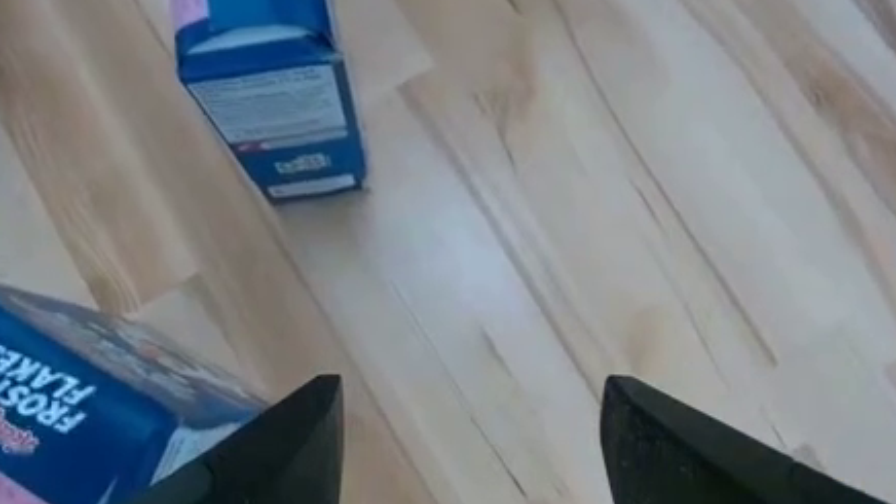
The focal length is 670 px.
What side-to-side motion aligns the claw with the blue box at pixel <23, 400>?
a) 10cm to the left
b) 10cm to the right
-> a)
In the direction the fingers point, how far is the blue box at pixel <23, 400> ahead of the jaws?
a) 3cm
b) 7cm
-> a)
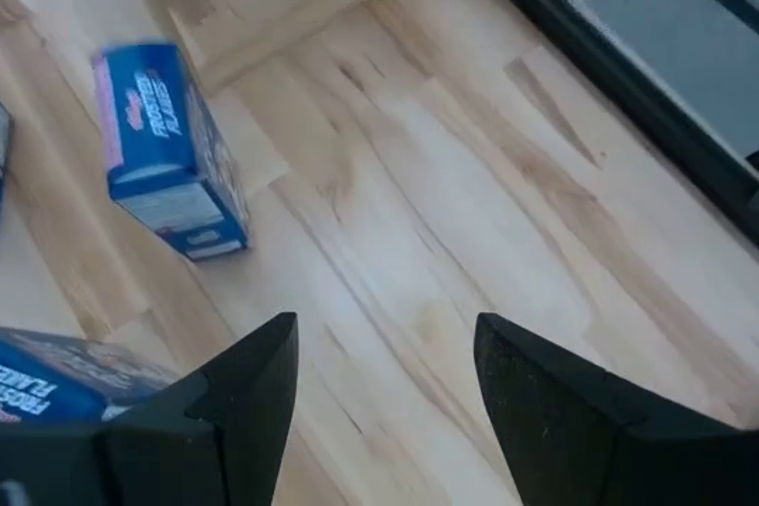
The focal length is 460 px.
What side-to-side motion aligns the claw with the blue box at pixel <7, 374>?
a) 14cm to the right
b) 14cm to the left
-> b)
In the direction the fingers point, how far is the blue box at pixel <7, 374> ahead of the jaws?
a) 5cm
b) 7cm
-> a)
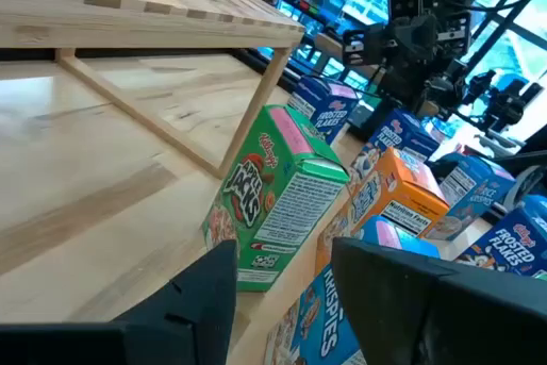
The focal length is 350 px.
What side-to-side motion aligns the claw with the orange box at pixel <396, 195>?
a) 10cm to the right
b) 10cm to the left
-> a)
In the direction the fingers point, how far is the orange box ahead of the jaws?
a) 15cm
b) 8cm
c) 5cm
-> a)
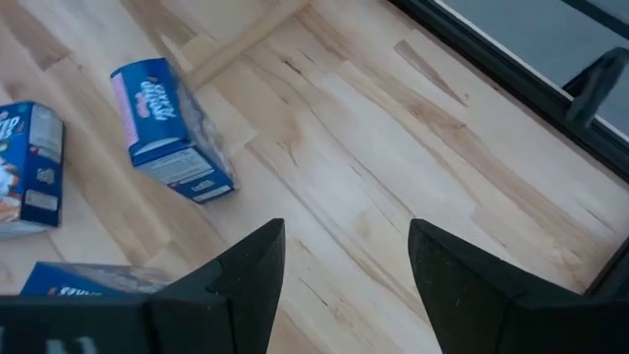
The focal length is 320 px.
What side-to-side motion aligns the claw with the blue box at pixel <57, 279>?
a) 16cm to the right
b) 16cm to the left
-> b)
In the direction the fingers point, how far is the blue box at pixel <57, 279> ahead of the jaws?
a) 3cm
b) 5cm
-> b)
